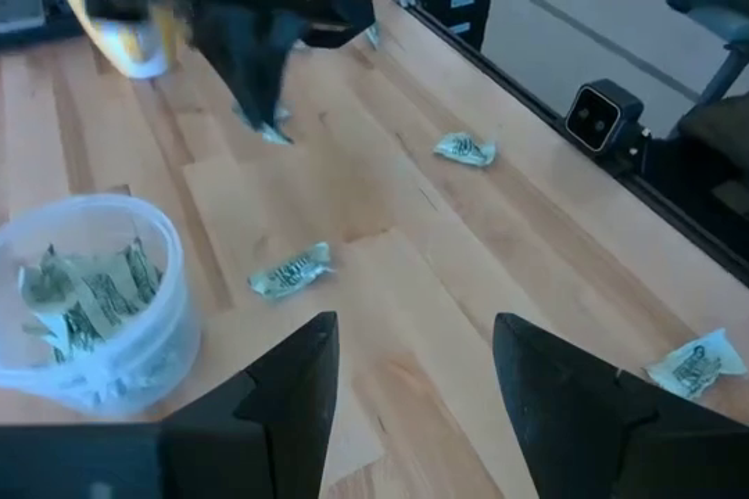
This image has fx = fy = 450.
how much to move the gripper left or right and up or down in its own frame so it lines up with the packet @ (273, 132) 0.084 m to the left; 0.028 m up
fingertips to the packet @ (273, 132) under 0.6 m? yes
